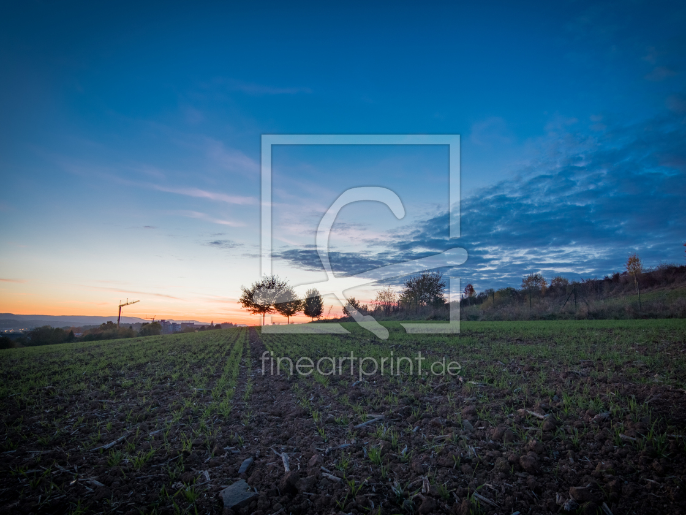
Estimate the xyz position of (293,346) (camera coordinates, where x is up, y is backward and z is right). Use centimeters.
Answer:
(-268, -977, -144)

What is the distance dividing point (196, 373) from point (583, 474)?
6.35 meters

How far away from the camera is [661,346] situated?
6136mm

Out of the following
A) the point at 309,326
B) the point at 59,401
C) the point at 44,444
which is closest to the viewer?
the point at 44,444

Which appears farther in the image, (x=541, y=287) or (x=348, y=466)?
(x=541, y=287)

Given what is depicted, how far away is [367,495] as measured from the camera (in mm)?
2418

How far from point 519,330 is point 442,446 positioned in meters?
10.0

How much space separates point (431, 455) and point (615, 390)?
2.60 m

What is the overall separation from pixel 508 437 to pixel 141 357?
29.4 ft

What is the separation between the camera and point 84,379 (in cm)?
628

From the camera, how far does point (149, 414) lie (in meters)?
4.32

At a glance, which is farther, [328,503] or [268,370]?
[268,370]

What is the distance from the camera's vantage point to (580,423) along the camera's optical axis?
119 inches

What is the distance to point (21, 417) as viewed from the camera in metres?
4.29

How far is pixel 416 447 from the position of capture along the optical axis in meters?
3.01

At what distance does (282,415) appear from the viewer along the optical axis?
13.4 ft

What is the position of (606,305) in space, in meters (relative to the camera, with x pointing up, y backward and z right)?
(-2.98, -18.90, 16.01)

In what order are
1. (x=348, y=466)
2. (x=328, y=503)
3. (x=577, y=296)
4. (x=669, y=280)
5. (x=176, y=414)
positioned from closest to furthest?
(x=328, y=503) < (x=348, y=466) < (x=176, y=414) < (x=577, y=296) < (x=669, y=280)

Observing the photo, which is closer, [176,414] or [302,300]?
[176,414]

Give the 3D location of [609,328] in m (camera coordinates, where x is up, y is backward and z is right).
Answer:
(-2.41, -10.47, 9.00)

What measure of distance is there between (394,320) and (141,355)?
20332mm

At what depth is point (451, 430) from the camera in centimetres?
323

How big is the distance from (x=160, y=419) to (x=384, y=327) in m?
12.5
